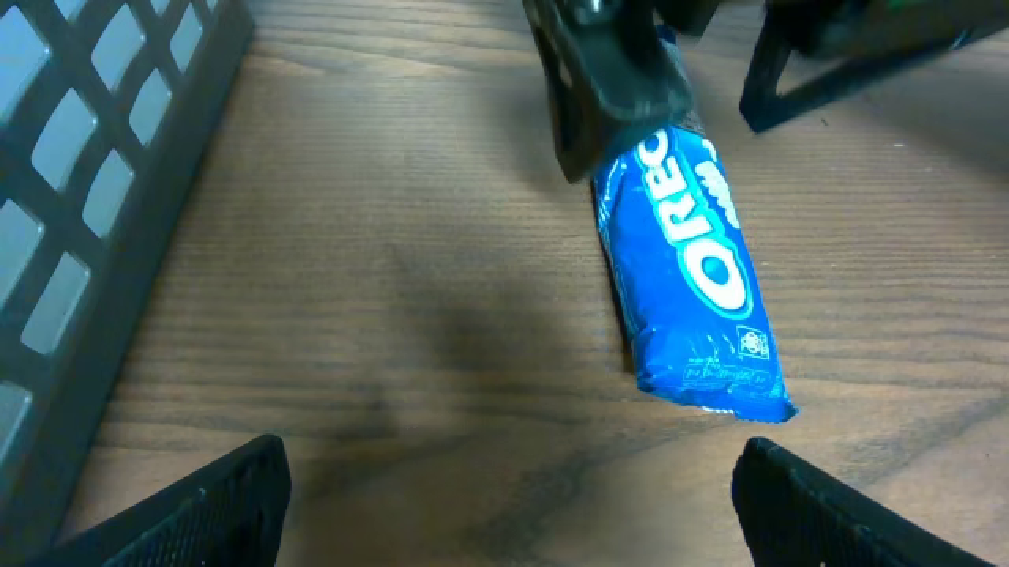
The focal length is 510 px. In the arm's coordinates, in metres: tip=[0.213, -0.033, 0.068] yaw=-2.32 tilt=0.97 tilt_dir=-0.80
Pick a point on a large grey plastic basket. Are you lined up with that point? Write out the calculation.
Large grey plastic basket: at (117, 65)
Where the gripper would land if lowered straight down: (484, 511)
Gap right in the image ≈ -0.113 m
Gap up in the image ≈ 0.108 m
Image right, in the arm's axes = (cos(yaw), sin(yaw)) = (cos(-2.32), sin(-2.32)) = (-0.681, -0.732)
Image up, in the arm's axes = (-sin(yaw), cos(yaw)) = (0.732, -0.681)
Move = gap right · image right + gap up · image up = -0.113 · (-0.681, -0.732) + 0.108 · (0.732, -0.681) = (0.156, 0.009) m
Target = tip + move = (0.213, -0.033) + (0.156, 0.009) = (0.369, -0.024) m
Length of the move = √(0.156² + 0.009²) = 0.156 m
Lined up (within 0.02 m)? 0.156 ≥ 0.02, so no
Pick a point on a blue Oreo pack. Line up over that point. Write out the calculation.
Blue Oreo pack: at (681, 265)
Where the gripper would land if lowered straight down: (484, 511)
Gap right in the image ≈ 0.067 m
Gap up in the image ≈ 0.079 m
Image right, in the arm's axes = (cos(yaw), sin(yaw)) = (cos(-2.32), sin(-2.32)) = (-0.681, -0.732)
Image up, in the arm's axes = (-sin(yaw), cos(yaw)) = (0.732, -0.681)
Move = gap right · image right + gap up · image up = 0.067 · (-0.681, -0.732) + 0.079 · (0.732, -0.681) = (0.012, -0.103) m
Target = tip + move = (0.213, -0.033) + (0.012, -0.103) = (0.225, -0.136) m
Length of the move = √(0.012² + (-0.103)²) = 0.104 m
Lined up to begin with (within 0.02 m)? 0.104 ≥ 0.02, so no
